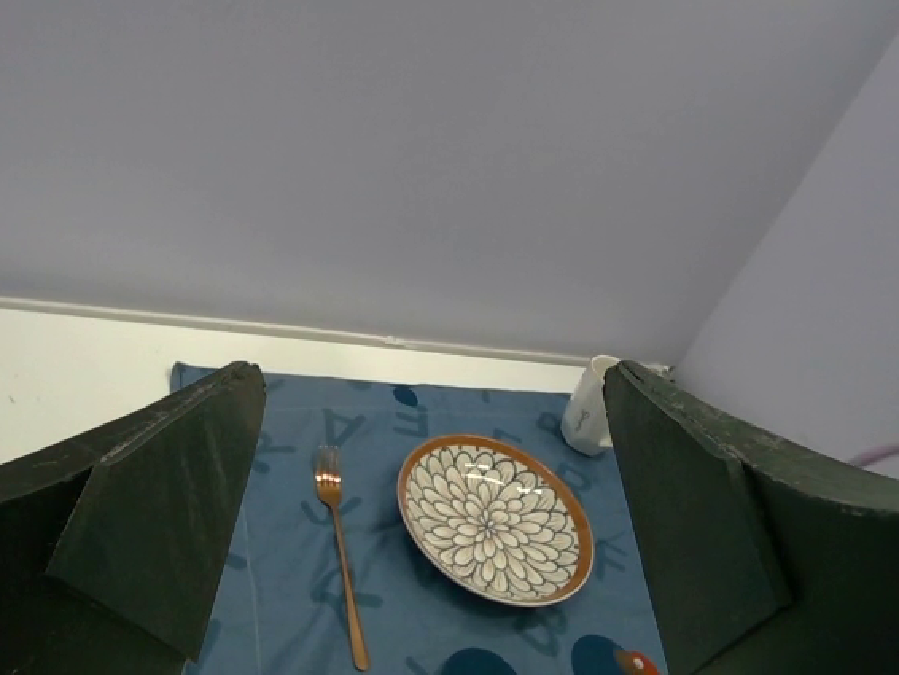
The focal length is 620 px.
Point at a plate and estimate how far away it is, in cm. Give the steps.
Location: (487, 511)
Edge pixels: (421, 446), (570, 595)
Size in pixels = sqrt((570 - 421)**2 + (595 - 446)**2) = 211 px
Physical size ~ 20.2 cm
Distance = focal length * physical size / size in pixels = 620 * 20.2 / 211 = 59.4 cm
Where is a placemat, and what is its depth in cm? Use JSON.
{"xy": [279, 623], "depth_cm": 46.8}
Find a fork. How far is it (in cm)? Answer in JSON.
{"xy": [328, 459], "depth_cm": 62.1}
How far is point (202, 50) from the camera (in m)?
0.60
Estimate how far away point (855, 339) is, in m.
0.86
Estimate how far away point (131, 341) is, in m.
0.67
